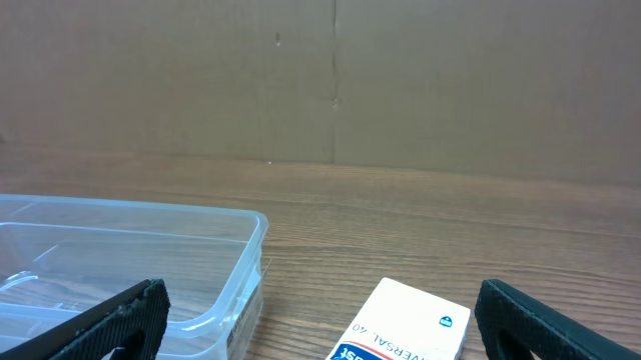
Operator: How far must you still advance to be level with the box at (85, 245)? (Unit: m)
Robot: 0.214
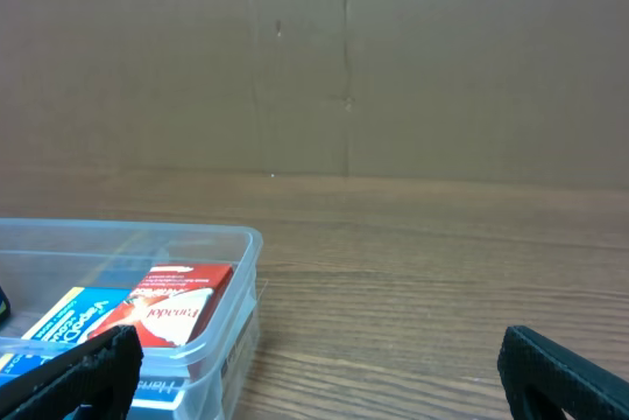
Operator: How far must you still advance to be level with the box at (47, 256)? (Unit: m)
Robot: 0.223
